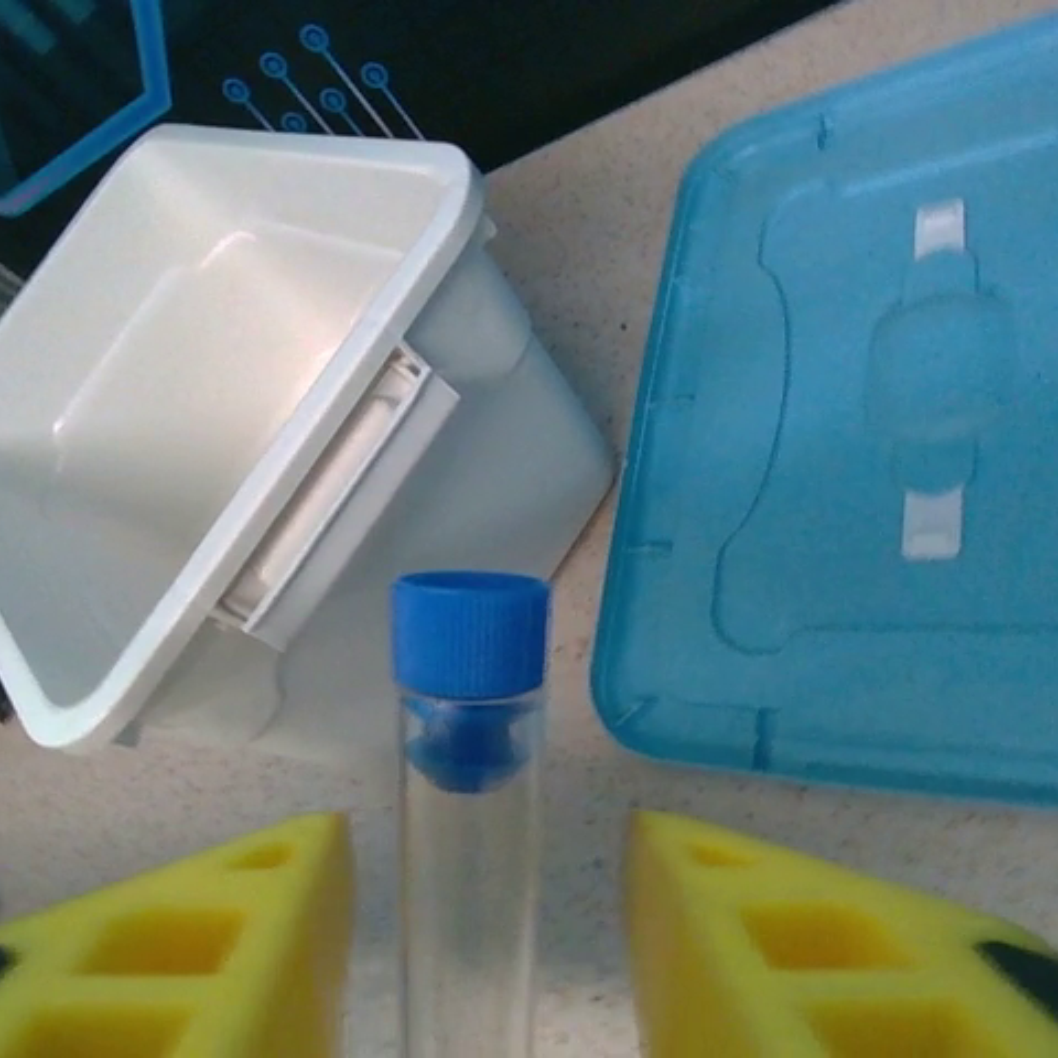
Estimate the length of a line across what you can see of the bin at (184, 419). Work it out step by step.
True size: about 22.2 cm
Opposite edges: (49, 748), (479, 175)
Size in pixels = sqrt((479 - 49)^2 + (748 - 175)^2) = 716 px
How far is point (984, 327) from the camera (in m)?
0.330
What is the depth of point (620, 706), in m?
0.347
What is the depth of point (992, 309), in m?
0.331
